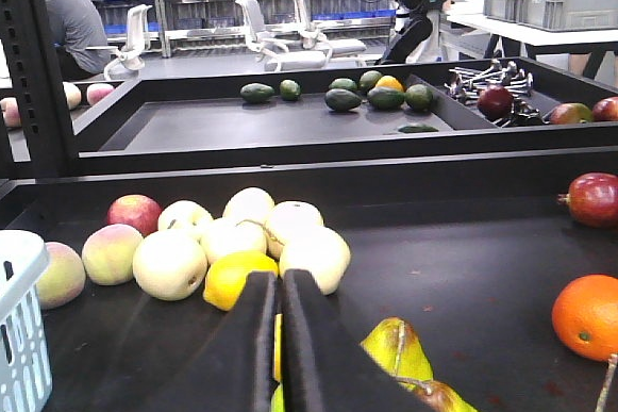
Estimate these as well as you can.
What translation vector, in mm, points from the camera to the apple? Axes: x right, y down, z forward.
(-121, 94, 604)
